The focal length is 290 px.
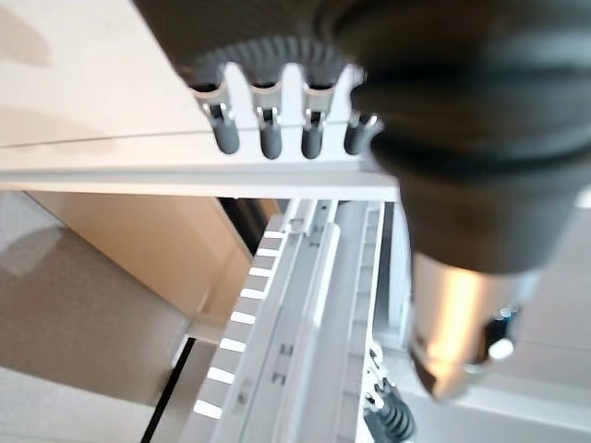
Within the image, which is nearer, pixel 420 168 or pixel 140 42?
pixel 420 168

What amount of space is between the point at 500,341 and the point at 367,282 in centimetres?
20.7

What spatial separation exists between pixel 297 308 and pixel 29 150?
47.4 centimetres

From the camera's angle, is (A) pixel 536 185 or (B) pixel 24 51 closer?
(A) pixel 536 185

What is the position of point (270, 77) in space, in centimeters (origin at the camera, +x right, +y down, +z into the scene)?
(-1.1, -5.5, 9.9)

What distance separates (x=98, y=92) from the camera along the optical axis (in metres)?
0.318

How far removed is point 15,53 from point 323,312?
1.395ft

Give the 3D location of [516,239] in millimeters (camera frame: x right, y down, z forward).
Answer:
(49, 1, 66)

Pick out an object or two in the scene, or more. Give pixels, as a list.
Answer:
- beige wall (149, 249)

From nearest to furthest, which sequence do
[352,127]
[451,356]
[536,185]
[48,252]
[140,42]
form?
1. [536,185]
2. [451,356]
3. [352,127]
4. [140,42]
5. [48,252]

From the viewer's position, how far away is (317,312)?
29.5 centimetres

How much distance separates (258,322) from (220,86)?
9.66 inches

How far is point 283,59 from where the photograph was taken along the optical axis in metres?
0.082

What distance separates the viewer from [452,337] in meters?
0.105

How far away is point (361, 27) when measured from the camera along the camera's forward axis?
0.182ft

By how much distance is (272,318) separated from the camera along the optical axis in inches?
11.96

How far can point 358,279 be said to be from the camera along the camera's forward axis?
12.32 inches

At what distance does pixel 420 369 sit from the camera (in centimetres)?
13.2
